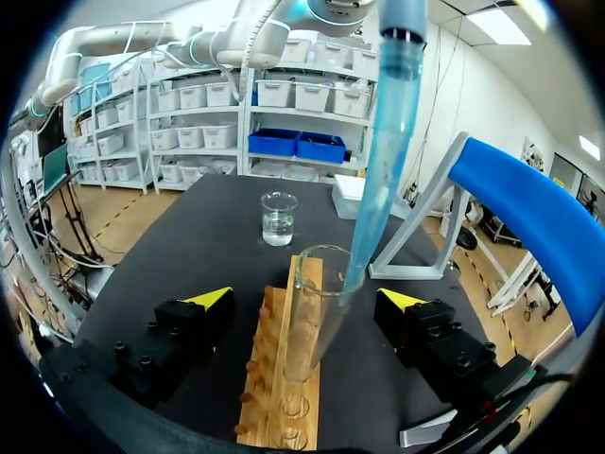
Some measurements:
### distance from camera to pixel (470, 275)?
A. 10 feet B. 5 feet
B

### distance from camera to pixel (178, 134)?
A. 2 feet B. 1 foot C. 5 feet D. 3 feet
C

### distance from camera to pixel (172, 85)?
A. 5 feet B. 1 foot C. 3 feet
A

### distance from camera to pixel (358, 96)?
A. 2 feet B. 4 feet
B

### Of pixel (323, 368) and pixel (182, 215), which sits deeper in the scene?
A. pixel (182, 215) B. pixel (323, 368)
A

